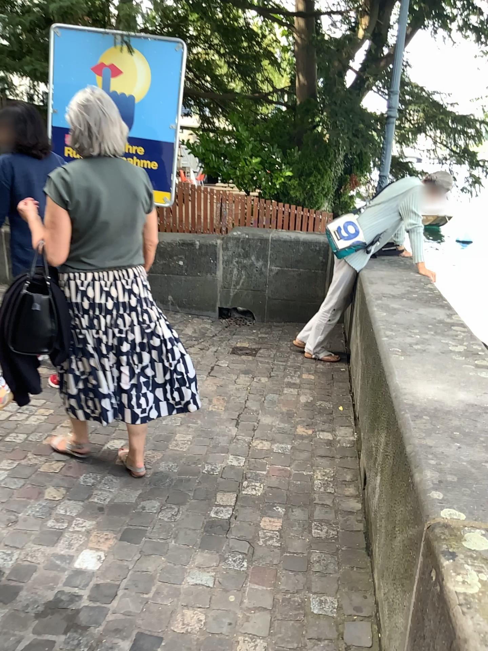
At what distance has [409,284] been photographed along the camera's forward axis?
330cm

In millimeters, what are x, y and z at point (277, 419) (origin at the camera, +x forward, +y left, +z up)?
(3129, -197, -584)

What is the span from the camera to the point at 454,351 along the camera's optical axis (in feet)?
7.27

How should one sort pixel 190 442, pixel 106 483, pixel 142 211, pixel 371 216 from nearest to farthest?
pixel 142 211
pixel 106 483
pixel 190 442
pixel 371 216

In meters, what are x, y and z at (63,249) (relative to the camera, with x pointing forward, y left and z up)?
(2.09, 0.69, 0.27)

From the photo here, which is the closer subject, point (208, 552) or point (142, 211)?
point (208, 552)

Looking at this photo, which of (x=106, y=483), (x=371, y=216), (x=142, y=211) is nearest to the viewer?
(x=142, y=211)

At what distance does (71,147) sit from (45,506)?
1.46 meters

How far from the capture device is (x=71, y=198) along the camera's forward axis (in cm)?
205

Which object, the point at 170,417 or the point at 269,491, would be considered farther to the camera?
the point at 170,417

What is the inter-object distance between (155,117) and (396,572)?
11.8ft

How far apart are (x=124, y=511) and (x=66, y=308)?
870mm

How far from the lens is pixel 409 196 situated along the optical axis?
361 cm

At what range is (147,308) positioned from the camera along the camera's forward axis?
2348mm

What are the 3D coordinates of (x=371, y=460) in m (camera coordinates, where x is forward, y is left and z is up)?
(2.32, -0.55, -0.61)

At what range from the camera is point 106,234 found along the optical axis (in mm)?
2141

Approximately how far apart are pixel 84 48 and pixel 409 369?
3636 millimetres

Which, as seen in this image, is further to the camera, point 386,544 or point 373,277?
point 373,277

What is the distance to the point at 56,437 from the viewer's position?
2760 mm

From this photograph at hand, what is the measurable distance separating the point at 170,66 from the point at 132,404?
2921mm

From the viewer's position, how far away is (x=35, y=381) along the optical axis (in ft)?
7.30

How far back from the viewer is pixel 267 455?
8.98 feet

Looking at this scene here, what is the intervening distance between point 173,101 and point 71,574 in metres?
3.45
